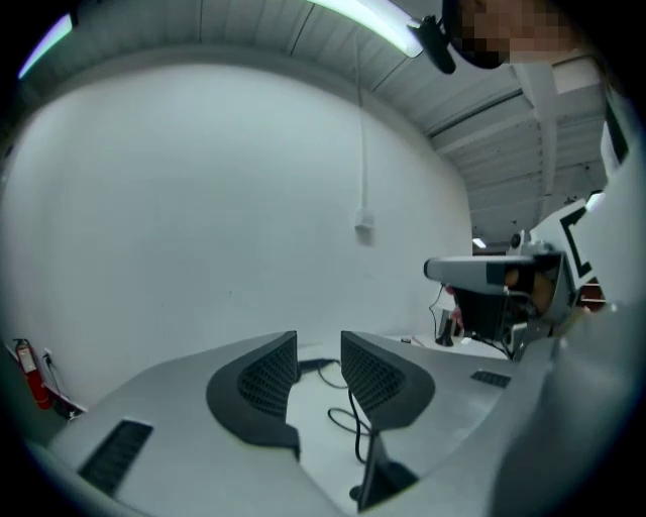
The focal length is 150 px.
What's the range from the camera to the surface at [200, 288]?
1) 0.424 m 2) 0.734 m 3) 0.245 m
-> 1
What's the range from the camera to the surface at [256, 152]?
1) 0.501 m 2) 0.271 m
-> 1
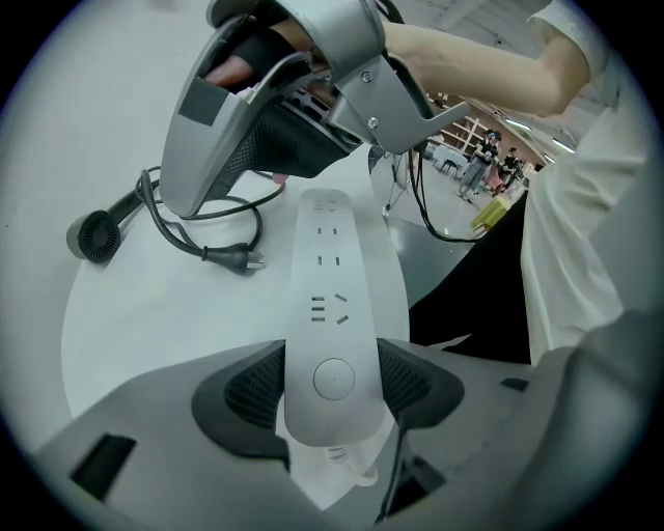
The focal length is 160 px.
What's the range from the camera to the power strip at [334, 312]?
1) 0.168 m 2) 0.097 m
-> 2
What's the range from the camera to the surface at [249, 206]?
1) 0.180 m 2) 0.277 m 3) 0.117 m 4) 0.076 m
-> 1
